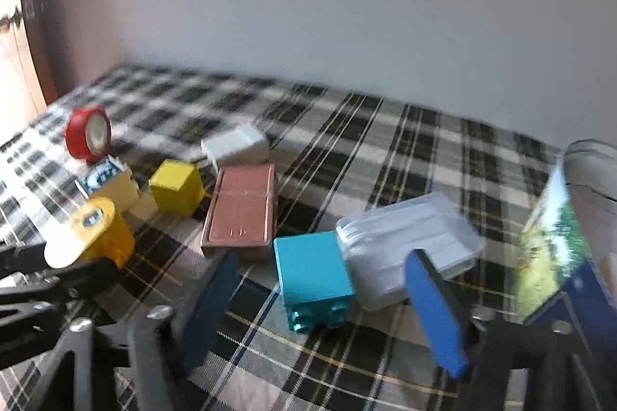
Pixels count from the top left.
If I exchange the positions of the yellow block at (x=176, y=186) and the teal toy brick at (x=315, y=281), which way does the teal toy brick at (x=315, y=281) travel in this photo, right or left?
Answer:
left
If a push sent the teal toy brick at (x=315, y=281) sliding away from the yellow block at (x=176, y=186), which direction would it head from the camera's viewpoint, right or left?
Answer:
right
